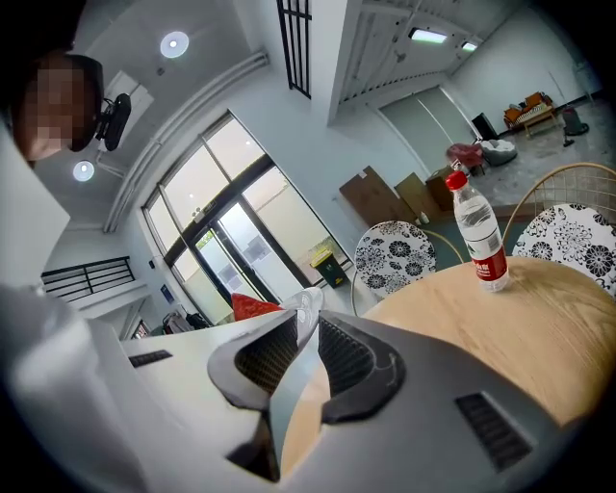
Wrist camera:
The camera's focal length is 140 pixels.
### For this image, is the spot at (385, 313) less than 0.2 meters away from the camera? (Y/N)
N

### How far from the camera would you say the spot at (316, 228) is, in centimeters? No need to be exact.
266 centimeters, roughly.

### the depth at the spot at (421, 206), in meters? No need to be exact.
Roughly 2.16 meters.

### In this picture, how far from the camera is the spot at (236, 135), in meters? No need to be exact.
It's 2.51 meters away.

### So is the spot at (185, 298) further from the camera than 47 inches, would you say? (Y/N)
Y

